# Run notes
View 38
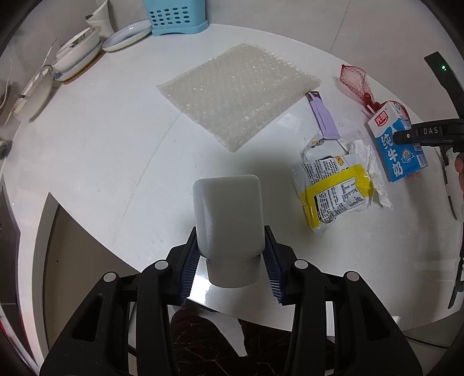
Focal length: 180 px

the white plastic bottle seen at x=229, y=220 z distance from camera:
3.8 inches
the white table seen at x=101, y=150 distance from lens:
8.5 inches
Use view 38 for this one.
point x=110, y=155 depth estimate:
8.4 inches
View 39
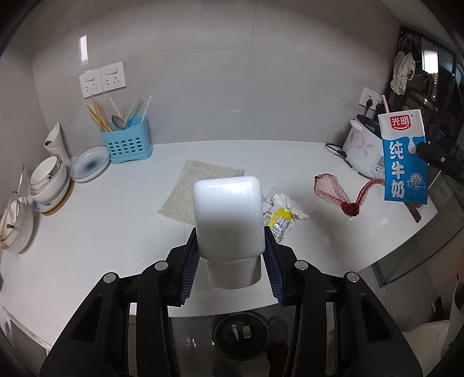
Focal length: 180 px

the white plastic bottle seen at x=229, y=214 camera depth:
3.8 inches
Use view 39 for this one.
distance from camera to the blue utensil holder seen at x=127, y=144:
19.2 inches
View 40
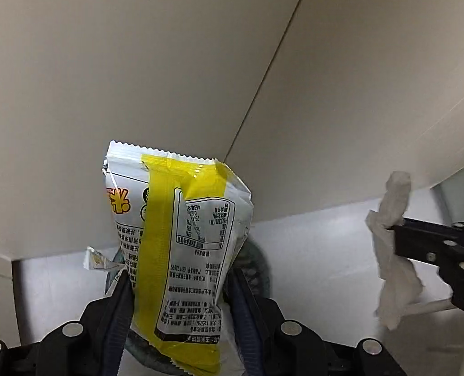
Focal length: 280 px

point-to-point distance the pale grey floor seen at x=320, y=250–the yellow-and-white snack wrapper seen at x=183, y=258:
30.9 inches
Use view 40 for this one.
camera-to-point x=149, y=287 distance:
3.8 inches
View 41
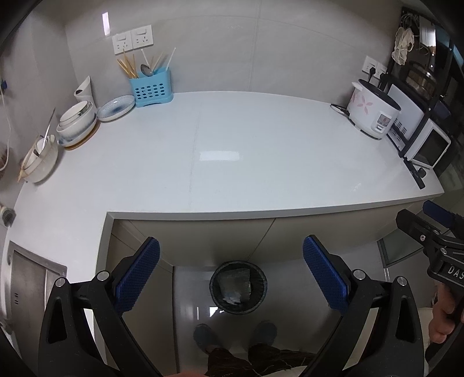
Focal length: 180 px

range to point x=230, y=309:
29.3 inches
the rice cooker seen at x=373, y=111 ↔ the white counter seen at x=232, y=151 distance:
23.4 inches
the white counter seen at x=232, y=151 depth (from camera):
18.0 inches
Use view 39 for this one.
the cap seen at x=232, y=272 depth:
3.9 inches
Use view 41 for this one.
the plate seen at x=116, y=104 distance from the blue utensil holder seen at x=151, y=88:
8.0 inches
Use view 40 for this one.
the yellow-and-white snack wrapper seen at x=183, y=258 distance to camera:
3.9 inches
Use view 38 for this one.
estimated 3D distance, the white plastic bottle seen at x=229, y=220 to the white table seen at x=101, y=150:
9.5 inches
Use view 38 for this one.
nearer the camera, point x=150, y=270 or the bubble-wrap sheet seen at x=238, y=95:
Point x=150, y=270
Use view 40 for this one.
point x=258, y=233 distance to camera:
30.4 inches
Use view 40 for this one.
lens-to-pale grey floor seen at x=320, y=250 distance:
31.9 inches
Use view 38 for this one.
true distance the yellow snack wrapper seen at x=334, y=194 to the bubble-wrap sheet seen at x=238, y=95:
7.4 inches
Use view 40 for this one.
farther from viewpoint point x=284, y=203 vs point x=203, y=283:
Point x=284, y=203
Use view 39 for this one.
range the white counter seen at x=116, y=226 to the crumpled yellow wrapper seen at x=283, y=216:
16.3 inches
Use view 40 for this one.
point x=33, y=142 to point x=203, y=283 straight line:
7.9 inches
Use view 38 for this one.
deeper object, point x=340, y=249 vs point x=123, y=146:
Point x=123, y=146
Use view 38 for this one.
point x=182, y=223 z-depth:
7.5 inches
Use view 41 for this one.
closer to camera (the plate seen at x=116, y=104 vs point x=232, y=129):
Point x=232, y=129
